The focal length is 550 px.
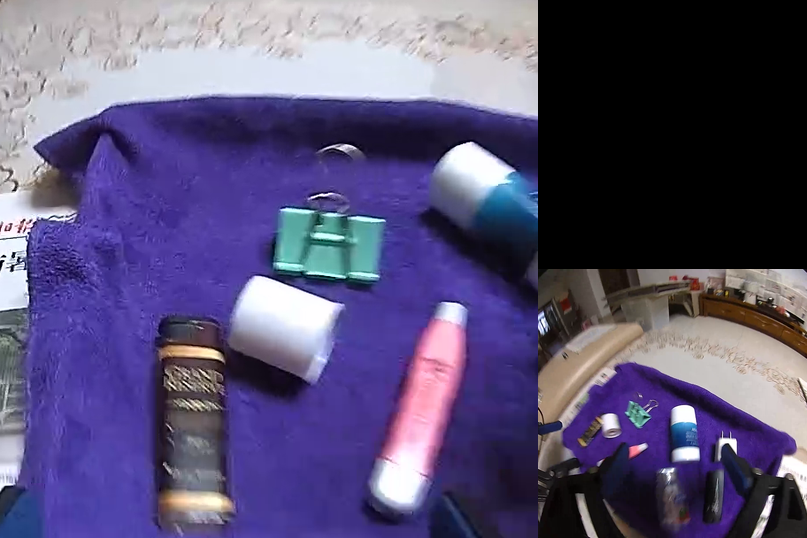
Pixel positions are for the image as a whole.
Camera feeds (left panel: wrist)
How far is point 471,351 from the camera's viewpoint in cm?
20.6

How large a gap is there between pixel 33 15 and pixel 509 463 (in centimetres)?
173.2

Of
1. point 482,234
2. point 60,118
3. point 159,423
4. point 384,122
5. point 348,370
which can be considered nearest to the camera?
point 159,423

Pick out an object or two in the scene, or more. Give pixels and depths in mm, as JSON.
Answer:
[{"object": "purple towel", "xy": [206, 159], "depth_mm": 259}, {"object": "dark lighter", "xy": [193, 424], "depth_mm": 167}]

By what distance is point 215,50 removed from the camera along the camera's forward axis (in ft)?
1.211

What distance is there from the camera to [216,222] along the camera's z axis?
243 mm

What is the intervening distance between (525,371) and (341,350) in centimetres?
7.8

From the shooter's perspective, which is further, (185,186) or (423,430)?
(185,186)

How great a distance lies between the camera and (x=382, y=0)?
1.540 m

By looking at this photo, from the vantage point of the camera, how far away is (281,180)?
0.861 ft

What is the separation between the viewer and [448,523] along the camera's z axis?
9.6 centimetres

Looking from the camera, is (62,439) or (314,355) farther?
(314,355)

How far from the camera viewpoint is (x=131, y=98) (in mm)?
324

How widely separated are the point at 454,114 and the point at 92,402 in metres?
0.223

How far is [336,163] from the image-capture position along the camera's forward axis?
272mm

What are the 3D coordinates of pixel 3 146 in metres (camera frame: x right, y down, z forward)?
(-0.155, -0.078, 0.292)

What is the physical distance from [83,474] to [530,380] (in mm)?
170

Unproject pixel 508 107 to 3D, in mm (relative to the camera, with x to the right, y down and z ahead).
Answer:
(169, -118, 349)
